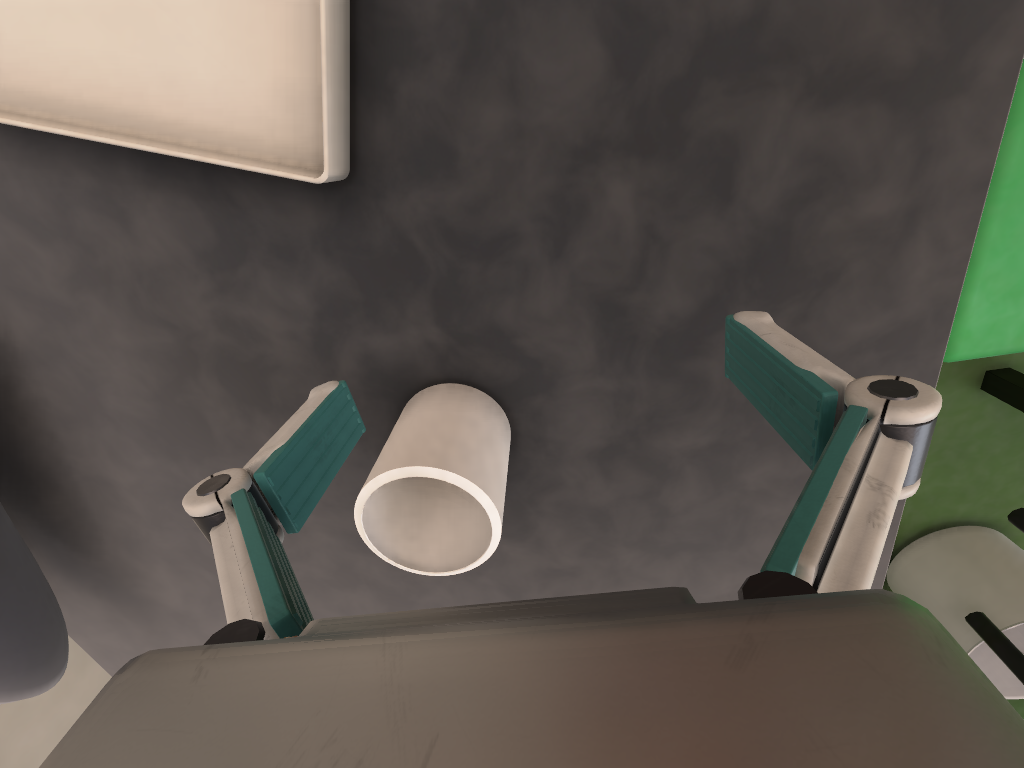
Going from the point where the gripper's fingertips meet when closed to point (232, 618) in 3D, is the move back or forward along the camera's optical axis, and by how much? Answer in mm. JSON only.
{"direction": "back", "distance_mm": 82}

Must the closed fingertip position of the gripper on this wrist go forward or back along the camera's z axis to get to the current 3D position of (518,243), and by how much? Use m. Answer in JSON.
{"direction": "forward", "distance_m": 0.118}

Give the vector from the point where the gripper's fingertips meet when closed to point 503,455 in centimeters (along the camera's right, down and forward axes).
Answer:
(-1.3, 5.2, 13.4)

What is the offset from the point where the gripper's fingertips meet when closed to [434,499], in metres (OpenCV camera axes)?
(-0.068, 0.094, 0.175)

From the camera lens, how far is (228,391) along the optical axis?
1.170 ft

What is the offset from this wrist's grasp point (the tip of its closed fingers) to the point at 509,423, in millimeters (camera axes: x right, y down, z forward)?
(-9, 35, 184)

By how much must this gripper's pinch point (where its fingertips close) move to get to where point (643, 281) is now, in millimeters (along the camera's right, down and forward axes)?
(81, -66, 125)

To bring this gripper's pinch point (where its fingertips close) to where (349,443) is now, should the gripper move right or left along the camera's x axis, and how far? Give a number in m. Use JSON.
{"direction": "left", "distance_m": 0.070}

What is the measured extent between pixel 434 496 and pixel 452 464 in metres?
0.108

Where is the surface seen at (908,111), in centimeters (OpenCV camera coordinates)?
(22.0, -15.1, 24.6)

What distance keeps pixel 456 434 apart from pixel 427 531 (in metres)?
0.088

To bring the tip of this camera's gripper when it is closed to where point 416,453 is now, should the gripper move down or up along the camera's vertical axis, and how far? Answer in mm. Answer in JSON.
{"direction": "down", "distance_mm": 44}

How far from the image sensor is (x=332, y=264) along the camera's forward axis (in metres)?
0.304

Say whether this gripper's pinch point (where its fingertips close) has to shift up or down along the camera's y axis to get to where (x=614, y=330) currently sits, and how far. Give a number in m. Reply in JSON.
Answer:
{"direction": "up", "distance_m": 0.035}

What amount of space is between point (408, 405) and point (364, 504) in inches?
3.55

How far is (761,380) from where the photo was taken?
0.137 m

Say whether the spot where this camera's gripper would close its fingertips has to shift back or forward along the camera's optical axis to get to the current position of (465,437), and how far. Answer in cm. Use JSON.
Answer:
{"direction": "forward", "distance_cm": 10.9}

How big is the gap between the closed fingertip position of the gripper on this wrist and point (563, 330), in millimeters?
152

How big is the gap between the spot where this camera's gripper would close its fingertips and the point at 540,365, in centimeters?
15.9

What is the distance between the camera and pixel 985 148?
25.2 centimetres
